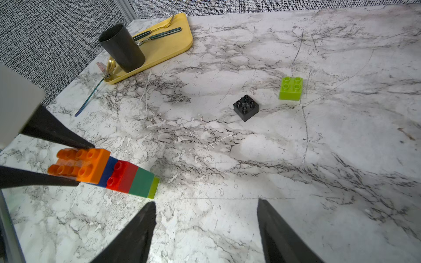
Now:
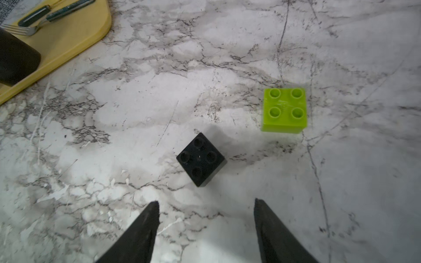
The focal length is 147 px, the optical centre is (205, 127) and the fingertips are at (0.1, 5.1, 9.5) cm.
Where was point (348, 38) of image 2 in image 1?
[331, 60]
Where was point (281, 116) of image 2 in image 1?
[288, 88]
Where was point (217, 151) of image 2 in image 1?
[255, 102]
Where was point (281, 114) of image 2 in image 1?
[288, 87]
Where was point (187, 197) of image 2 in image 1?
[235, 126]
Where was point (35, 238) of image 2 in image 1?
[146, 142]
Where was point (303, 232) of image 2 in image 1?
[294, 140]
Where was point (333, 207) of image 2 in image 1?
[311, 131]
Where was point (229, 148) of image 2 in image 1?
[260, 106]
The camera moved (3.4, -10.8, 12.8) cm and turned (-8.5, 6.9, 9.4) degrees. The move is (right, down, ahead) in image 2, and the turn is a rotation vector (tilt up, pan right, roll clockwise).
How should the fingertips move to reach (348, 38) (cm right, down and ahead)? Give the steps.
Match in image 1: (331, 60)
Lens distortion: small
Corrected for the turn = (331, 60) rotated by (8.5, -6.9, -9.4) degrees = (299, 20)
Disparity in x = 299 - 348 = -49 px
Pixels from centre = 299 - 205 = 94 px
Depth = (focal length · move right - pixels from centre · move ahead) / disparity = (147 · 3.4 - 94 · 12.8) / (-49) = (499.8 - 1203.2) / (-49) = -703.4 / (-49) = 14.4 cm
Right of the camera ≈ 14.0 cm
Down from the camera ≈ -8.1 cm
From the fingertips = (right, down, depth) - fingertips = (14.0, -8.1, 14.4) - (0.1, 5.1, 9.5) = (13.9, -13.2, 4.9) cm
Between the fingers? no
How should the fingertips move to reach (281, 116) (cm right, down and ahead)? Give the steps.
Match in image 1: (288, 88)
Lens distortion: small
Corrected for the turn = (288, 88) rotated by (8.5, -6.9, -9.4) degrees = (261, 55)
Disparity in y = 55 - 116 = -61 px
Pixels from centre = 55 - 127 = -72 px
Depth = (focal length · move down - pixels from centre · move ahead) / disparity = (147 · (-10.8) - (-72) · 12.8) / (-61) = (-1587.6 - (-921.6)) / (-61) = -666 / (-61) = 10.9 cm
Right of the camera = (x - centre x) · depth / focal length = (281 - 205) · 10.9 / 147 = 5.6 cm
Down from the camera = (y - centre y) · depth / focal length = (116 - 127) · 10.9 / 147 = -0.8 cm
From the fingertips = (right, down, depth) - fingertips = (5.6, -0.8, 10.9) - (0.1, 5.1, 9.5) = (5.5, -5.9, 1.4) cm
Between the fingers? no
